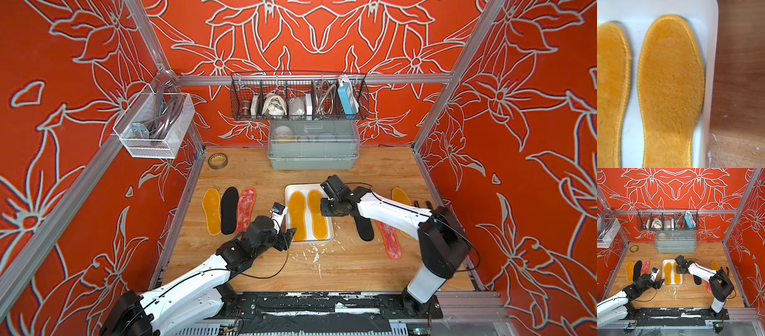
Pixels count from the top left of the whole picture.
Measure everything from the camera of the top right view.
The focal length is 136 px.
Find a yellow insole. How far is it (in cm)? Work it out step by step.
Pixel: (671, 87)
Edge pixels: (641, 119), (698, 119)
Span in pixels = 698 - 641 = 57 px
Real span ≈ 6.6 cm
Depth = focal length × real span / span in pixels = 136 × 6.6 / 57 = 15.7 cm
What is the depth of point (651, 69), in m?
0.16
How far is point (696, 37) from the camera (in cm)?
15.8
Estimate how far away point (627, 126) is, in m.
0.18
